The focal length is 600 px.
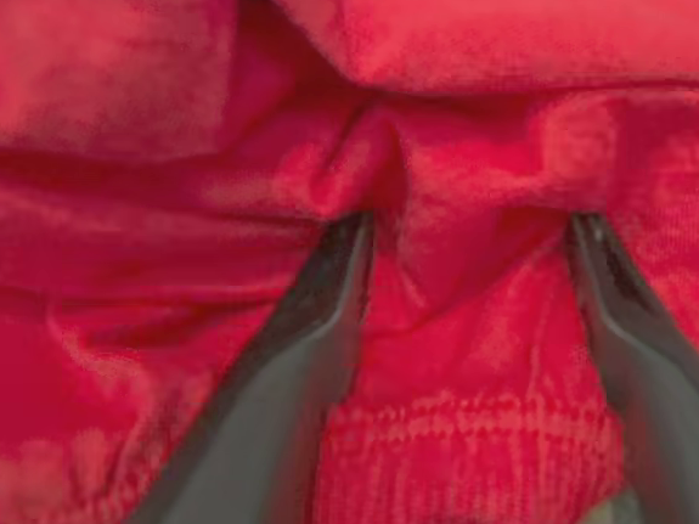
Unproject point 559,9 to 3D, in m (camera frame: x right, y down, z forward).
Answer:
(0.030, -0.036, 0.078)

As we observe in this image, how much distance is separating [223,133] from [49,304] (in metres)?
0.038

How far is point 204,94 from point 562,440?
0.064 meters

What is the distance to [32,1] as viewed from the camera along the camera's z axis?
6.8 centimetres

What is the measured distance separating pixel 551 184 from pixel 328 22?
0.038 m

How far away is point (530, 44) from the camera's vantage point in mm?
76

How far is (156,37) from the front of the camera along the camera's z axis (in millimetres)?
69

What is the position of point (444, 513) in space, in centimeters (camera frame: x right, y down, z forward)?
(1.2, 3.2, 7.8)

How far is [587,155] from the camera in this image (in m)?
0.081

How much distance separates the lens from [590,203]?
8.6 centimetres

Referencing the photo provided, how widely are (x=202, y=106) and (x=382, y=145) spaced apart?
0.085ft

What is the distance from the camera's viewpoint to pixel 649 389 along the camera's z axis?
2.72 inches

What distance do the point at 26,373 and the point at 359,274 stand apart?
5.0cm

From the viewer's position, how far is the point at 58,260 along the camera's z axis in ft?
0.296

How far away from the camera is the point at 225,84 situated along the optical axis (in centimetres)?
7.7

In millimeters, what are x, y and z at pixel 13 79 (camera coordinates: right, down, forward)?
(-37, -20, 70)

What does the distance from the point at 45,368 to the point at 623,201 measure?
90mm

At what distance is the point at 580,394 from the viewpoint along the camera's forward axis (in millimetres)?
81

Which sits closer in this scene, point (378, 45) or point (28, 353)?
point (378, 45)
